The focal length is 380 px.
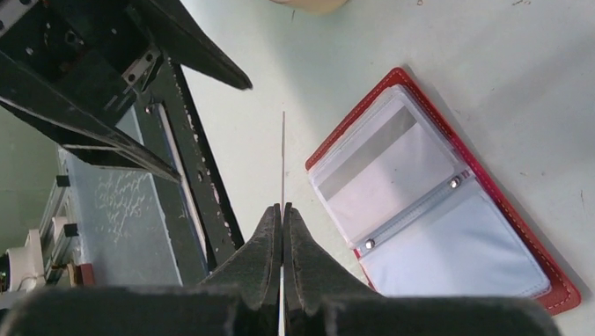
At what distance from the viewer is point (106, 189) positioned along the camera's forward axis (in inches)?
25.43

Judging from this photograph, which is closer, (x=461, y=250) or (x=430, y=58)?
(x=461, y=250)

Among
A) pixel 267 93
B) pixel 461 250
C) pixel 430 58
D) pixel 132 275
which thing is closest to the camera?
pixel 461 250

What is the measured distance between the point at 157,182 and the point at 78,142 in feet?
0.90

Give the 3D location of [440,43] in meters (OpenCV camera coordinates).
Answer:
(0.085, -0.074, 0.227)

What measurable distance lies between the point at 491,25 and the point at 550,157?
0.252 ft

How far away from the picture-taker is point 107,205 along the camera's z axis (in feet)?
2.10

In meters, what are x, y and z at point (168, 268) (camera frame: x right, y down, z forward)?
(-0.163, 0.127, 0.472)

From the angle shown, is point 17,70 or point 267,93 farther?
point 267,93

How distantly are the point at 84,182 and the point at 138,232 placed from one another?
293 millimetres

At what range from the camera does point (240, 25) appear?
1.216 ft

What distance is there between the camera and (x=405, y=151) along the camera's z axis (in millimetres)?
226

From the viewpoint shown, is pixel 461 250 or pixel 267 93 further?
pixel 267 93

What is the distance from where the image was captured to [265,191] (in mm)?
344

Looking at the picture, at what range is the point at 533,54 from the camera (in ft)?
0.63

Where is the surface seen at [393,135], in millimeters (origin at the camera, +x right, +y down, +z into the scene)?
(58, -20, 230)

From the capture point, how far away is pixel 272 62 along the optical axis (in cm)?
33.7

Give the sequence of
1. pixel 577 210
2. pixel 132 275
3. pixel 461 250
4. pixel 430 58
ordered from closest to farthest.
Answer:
pixel 577 210 < pixel 461 250 < pixel 430 58 < pixel 132 275

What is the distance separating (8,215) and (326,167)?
6.168ft

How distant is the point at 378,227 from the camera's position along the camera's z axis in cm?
24.2

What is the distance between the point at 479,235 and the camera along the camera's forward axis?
0.656 ft

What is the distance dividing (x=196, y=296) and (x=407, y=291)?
0.22 meters

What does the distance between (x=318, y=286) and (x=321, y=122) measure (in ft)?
0.75
